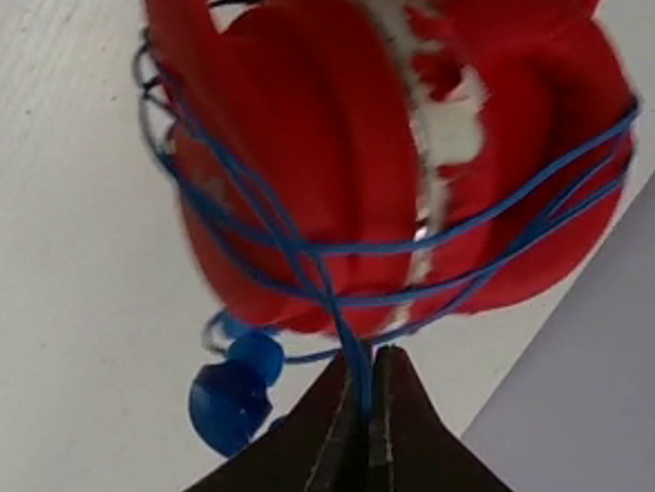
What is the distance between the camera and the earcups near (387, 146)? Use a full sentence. From the look of it, the earcups near (387, 146) are 17.8 cm from the camera.
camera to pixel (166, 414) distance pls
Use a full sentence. In this image, the depth of pixel (166, 414) is roughly 49.8 cm.
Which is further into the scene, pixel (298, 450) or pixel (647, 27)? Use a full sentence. Between pixel (298, 450) and pixel (647, 27), the object deeper in the scene is pixel (647, 27).
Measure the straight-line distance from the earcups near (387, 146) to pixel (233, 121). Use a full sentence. The 3D distance between the earcups near (387, 146) and pixel (233, 121) comes to 3.1 cm.
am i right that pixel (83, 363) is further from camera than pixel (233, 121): Yes.
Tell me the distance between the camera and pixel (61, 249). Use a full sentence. From the look of it, pixel (61, 249) is 37.6 cm from the camera.
